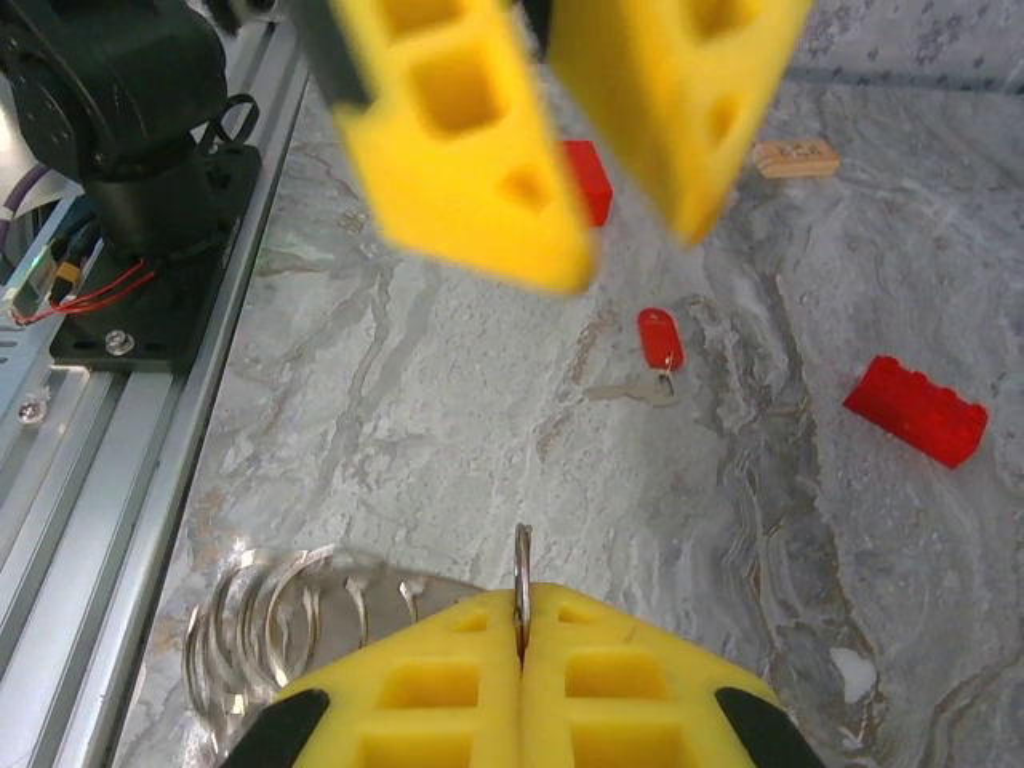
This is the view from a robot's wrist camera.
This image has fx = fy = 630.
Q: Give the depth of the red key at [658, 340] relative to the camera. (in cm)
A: Somewhere near 37 centimeters.
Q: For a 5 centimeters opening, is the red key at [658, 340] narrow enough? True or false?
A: true
